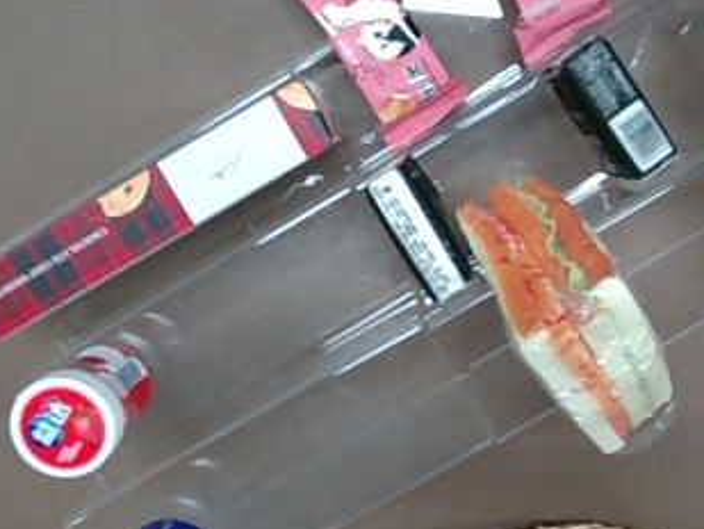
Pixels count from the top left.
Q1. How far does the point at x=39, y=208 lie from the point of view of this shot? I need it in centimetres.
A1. Approximately 61.4 cm

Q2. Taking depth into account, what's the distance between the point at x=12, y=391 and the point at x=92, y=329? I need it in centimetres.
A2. Approximately 7.8 cm

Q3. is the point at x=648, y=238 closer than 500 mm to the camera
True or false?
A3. False

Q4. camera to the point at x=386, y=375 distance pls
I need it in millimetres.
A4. Approximately 614 mm

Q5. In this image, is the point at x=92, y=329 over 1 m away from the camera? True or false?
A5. False

